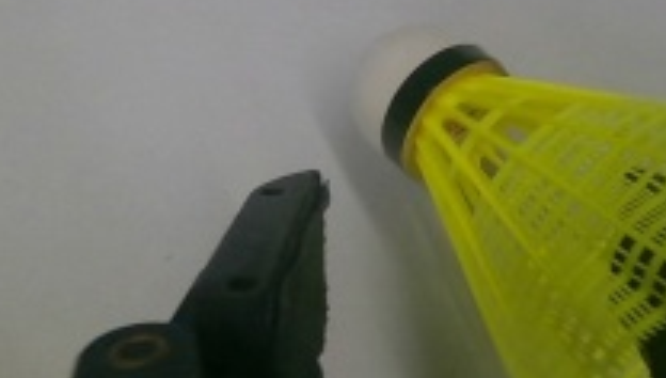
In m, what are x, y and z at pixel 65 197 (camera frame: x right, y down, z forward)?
(-0.054, 0.002, 0.148)

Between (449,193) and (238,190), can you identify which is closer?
(449,193)

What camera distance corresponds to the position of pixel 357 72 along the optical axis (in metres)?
0.145

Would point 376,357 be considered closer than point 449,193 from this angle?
No

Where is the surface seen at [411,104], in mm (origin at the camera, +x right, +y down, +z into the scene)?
(15, -16, 128)

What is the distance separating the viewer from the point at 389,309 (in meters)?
0.137

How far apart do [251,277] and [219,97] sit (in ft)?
0.262

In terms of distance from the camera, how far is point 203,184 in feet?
0.479

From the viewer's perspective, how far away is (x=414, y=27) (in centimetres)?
14.4

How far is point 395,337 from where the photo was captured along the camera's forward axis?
0.136 meters

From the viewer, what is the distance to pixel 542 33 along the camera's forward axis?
14.6cm

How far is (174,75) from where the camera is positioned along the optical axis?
0.496 ft

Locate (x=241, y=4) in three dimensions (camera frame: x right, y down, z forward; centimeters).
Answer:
(-1.9, -4.0, 15.3)

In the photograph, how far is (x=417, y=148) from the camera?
12.8 centimetres

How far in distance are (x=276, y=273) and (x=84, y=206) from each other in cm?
8.3

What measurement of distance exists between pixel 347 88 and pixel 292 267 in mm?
74

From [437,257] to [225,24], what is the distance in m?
0.067

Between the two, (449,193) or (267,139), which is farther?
(267,139)

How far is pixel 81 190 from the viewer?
0.148 metres
